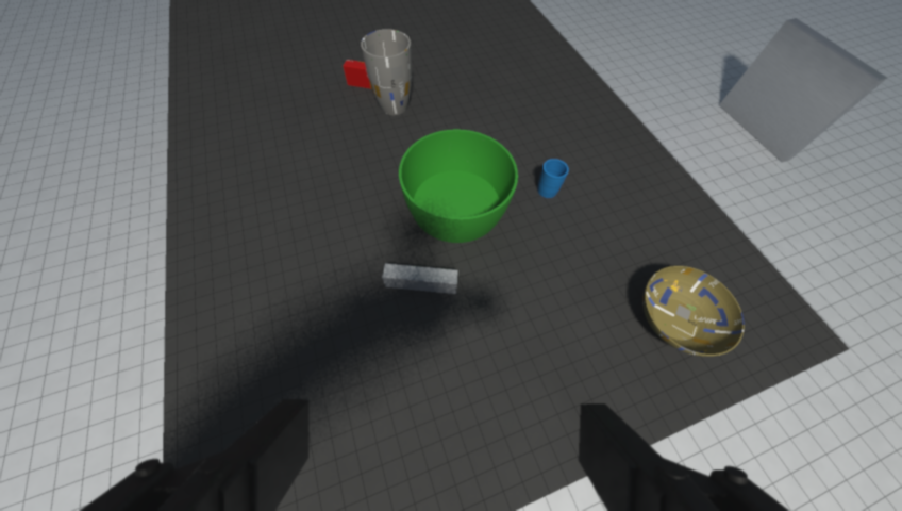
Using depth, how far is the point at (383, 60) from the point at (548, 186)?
approximately 282 millimetres
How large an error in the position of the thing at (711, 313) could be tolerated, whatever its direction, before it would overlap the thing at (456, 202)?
approximately 180 millimetres
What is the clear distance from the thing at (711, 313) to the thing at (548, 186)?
approximately 160 millimetres
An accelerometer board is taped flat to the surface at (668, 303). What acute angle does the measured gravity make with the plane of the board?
approximately 89 deg
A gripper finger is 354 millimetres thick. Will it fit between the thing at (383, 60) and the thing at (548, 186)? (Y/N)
N
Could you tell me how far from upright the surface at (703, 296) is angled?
approximately 42 deg
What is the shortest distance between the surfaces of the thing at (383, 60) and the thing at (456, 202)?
approximately 119 millimetres
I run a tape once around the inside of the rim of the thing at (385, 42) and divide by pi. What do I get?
approximately 64 millimetres
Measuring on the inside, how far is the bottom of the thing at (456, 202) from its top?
approximately 64 millimetres
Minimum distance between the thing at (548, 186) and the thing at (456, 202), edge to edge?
approximately 45 millimetres
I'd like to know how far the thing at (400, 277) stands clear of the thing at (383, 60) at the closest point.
approximately 278 millimetres
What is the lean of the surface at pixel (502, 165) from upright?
approximately 6 deg
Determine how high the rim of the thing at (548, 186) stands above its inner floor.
approximately 36 millimetres
